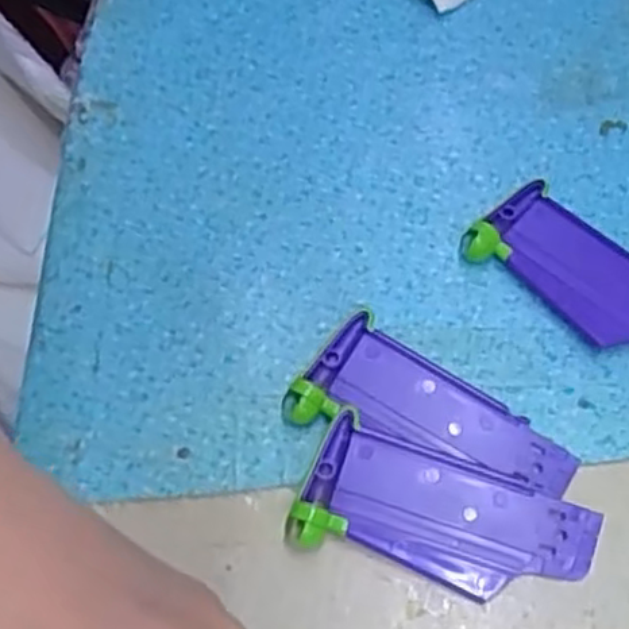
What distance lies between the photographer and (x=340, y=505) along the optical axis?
0.917 ft

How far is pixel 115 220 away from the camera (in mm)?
338

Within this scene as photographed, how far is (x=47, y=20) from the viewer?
65.4 centimetres

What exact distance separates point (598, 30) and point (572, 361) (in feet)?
0.510

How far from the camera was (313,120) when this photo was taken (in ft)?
1.171

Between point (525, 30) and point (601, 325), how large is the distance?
141mm

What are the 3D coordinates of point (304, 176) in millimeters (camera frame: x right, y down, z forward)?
(-2, -52, 346)

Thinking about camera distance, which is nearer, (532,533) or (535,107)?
(532,533)

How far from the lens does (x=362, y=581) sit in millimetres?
276

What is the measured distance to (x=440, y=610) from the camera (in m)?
0.269

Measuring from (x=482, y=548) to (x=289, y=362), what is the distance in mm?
89

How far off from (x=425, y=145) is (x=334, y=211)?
0.046 meters

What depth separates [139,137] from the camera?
1.176 ft

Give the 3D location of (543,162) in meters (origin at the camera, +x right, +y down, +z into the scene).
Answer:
(0.088, -0.059, 0.340)

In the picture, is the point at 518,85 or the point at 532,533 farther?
the point at 518,85

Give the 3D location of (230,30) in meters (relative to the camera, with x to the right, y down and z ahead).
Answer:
(-0.032, -0.115, 0.380)

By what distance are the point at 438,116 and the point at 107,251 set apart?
0.439ft

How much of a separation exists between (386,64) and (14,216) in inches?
11.70

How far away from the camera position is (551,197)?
33.1cm

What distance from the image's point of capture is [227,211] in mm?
340

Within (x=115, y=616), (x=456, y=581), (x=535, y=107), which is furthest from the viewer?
(x=535, y=107)

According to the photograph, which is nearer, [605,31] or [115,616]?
[115,616]

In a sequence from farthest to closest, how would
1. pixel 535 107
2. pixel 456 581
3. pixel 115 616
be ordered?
pixel 535 107 > pixel 456 581 > pixel 115 616
